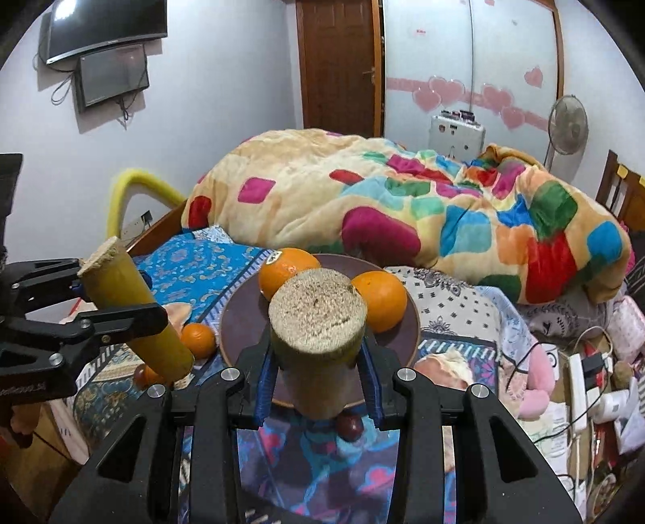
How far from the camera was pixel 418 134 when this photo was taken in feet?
5.366

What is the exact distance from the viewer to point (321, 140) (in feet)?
2.830

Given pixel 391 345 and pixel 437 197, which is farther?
pixel 437 197

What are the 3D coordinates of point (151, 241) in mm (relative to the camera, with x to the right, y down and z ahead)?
(-484, -77, 624)

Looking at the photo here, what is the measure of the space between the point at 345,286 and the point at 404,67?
81.31 inches

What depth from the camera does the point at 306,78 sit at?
6.937 ft

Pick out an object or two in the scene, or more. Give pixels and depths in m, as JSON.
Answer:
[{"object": "plate", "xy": [229, 323], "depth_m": 0.236}]

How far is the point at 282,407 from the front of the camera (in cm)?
18.3

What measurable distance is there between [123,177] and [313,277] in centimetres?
137.3

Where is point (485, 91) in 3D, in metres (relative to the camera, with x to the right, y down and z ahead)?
(1.256, -1.298, 1.163)

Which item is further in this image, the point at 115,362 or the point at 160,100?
the point at 160,100

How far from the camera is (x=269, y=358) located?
0.089m

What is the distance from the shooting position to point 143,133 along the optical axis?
0.965 m

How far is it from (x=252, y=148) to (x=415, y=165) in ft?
1.899

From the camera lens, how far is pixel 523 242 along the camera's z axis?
1.274ft

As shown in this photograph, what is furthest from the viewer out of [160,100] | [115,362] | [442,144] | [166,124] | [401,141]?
[401,141]

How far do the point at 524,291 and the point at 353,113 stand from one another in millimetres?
2466

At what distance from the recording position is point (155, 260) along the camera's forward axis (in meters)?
0.362
